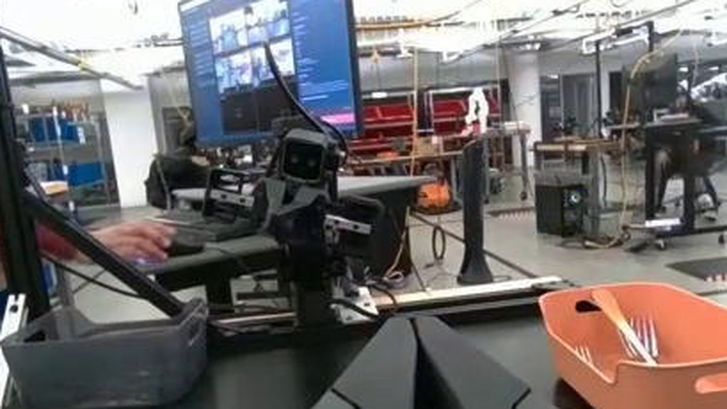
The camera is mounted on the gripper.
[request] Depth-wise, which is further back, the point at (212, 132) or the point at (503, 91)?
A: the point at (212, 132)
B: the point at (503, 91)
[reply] B
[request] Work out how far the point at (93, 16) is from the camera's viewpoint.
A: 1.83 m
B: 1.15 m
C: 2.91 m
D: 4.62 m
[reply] D
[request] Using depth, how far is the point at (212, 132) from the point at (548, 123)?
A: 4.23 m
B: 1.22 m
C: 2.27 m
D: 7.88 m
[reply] A
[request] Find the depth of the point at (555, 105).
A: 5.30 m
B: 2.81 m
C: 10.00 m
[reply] A
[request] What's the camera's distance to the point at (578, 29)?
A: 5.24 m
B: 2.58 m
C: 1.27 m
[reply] A
